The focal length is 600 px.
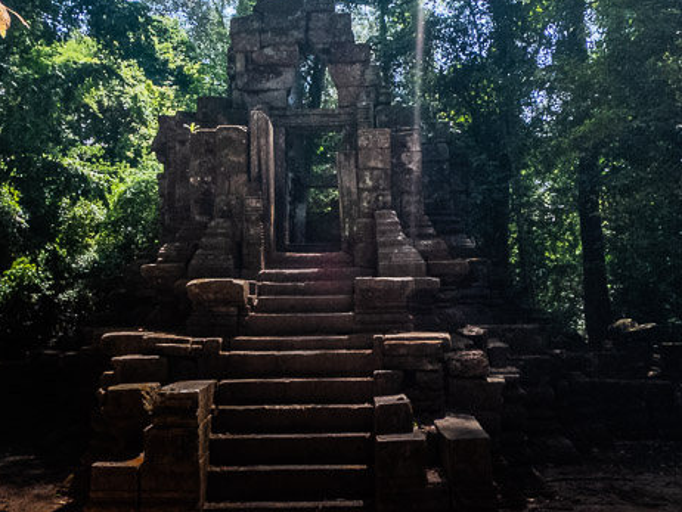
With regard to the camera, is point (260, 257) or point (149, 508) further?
point (260, 257)

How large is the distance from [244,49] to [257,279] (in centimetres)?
602

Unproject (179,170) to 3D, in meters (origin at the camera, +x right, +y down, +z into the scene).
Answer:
(-2.93, -1.55, 10.76)

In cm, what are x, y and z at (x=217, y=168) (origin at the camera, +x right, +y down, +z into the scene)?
(-175, -123, 845)

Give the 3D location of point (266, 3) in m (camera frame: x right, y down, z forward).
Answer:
(-1.56, -5.22, 12.40)

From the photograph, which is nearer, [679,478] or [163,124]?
[679,478]

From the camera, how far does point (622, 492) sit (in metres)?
6.48

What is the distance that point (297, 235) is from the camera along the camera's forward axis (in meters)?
13.1

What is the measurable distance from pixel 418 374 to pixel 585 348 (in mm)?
7153

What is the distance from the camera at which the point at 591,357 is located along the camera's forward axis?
34.7ft

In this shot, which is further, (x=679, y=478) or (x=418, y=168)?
(x=418, y=168)

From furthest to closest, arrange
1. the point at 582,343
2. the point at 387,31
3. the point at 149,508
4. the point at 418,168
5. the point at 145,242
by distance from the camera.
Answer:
the point at 387,31 → the point at 145,242 → the point at 582,343 → the point at 418,168 → the point at 149,508

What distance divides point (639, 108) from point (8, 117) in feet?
38.2

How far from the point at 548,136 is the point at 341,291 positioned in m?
9.00

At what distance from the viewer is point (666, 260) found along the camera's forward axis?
11266 mm

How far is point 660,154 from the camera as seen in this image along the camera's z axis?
974 cm

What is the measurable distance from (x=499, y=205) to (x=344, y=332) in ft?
32.1

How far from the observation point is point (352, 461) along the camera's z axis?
5412 millimetres

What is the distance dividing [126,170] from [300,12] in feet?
27.1

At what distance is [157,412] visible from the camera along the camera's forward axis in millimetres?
4764

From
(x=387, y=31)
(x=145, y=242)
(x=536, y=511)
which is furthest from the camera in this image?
(x=387, y=31)

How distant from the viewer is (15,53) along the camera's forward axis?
12.6 metres

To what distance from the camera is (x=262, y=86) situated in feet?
39.4
